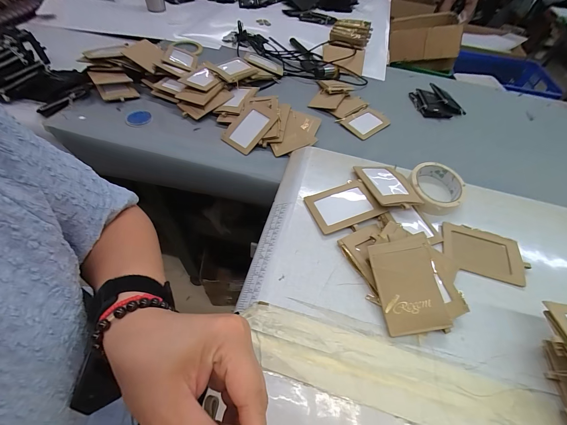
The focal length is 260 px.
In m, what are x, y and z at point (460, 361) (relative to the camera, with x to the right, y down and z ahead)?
(0.205, 0.173, 0.301)

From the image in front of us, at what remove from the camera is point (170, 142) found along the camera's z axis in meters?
0.524

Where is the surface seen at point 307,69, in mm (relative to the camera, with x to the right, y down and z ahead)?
(72, -422, 766)

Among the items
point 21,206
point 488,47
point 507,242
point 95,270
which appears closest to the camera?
point 21,206

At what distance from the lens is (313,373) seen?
28.3 centimetres

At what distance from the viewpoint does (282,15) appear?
96.9 centimetres

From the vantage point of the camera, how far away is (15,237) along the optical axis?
181mm

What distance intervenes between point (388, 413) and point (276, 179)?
0.375 meters

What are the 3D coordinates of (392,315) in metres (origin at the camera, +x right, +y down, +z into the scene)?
(0.131, 0.124, 0.310)

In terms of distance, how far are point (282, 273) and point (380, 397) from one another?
0.558 feet

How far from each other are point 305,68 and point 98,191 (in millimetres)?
685

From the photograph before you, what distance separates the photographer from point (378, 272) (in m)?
0.328

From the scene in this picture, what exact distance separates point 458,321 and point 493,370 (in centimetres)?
5.7

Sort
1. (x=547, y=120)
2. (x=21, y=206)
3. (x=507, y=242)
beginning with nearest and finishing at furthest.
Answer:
(x=21, y=206)
(x=507, y=242)
(x=547, y=120)

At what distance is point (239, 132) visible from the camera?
53.2cm

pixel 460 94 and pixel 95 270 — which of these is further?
pixel 460 94

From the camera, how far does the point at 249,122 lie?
1.770 ft

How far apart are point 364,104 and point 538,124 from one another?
1.583 ft

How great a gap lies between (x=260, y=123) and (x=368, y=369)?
0.458 m

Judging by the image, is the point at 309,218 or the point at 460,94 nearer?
the point at 309,218

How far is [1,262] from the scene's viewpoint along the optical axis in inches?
6.91

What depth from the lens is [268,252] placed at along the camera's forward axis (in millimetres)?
370

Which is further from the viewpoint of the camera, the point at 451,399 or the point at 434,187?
the point at 434,187
